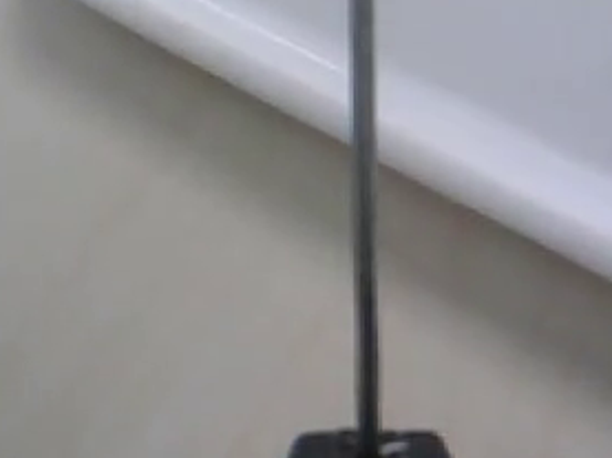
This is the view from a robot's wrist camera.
Please compute the straight-line distance between the point at (365,304) and the point at (182,284).
A. 34.8 cm B. 4.0 cm C. 16.9 cm D. 8.2 cm
B

the camera and the point at (182,284) less than 12 cm apart?
A. Yes B. No
B

If I'm looking through this camera, how far away is the point at (586,304)?
A. 36.4 cm B. 18.8 cm
B

Estimate depth: the point at (339,100).
A. 10.3 cm B. 5.0 cm C. 21.5 cm D. 2.4 cm
C

Out of the point at (573,279) and the point at (82,408), which is closer in?
A. the point at (82,408) B. the point at (573,279)
B

What's the length of the vector from the point at (573,279) to the point at (339,100)?
A. 11.5 cm B. 5.8 cm C. 22.7 cm
B

Is it more than 11 cm from the camera to the point at (365,304)?
A. No B. Yes
B

